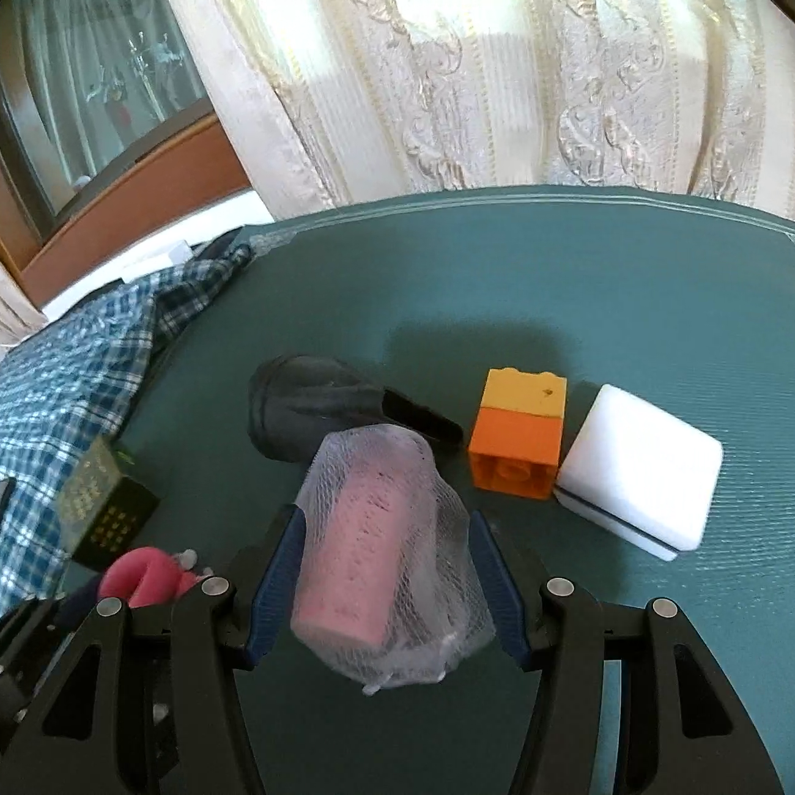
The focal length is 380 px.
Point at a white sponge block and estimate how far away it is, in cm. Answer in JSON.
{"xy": [641, 484], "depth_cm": 10.5}
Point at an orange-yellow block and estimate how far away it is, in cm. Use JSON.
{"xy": [518, 441], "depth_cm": 12.4}
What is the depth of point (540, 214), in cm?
28.3
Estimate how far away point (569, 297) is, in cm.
20.8
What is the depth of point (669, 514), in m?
0.096
